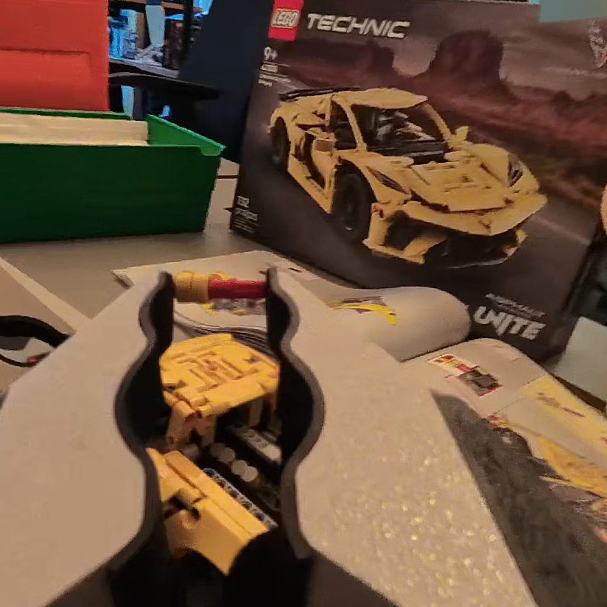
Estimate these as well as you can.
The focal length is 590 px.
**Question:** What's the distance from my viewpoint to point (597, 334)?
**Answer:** Somewhere near 62 cm.

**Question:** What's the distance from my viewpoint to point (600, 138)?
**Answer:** Somewhere near 48 cm.

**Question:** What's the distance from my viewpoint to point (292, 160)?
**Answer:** Somewhere near 65 cm.

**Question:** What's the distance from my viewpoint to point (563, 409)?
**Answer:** Somewhere near 44 cm.

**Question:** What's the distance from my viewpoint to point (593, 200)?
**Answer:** Somewhere near 49 cm.

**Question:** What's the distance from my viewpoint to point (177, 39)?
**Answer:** Somewhere near 341 cm.

